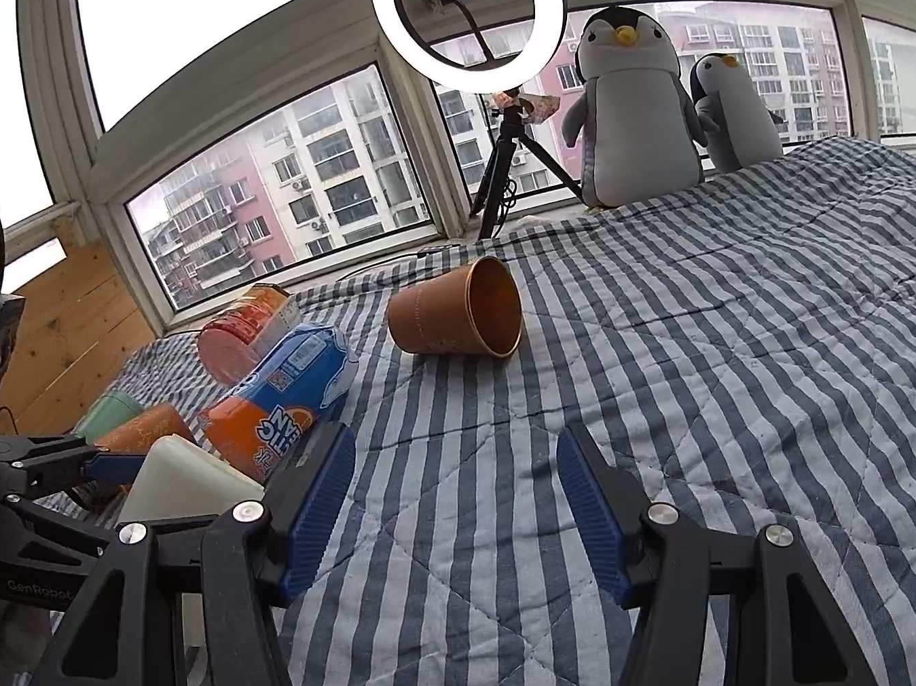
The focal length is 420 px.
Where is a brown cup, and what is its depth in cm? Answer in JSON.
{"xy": [469, 308], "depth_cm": 27.1}
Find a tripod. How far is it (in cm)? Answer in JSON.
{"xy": [510, 134], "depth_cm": 49.9}
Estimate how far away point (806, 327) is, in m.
0.209
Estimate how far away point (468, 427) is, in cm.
25.3
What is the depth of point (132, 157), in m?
0.590
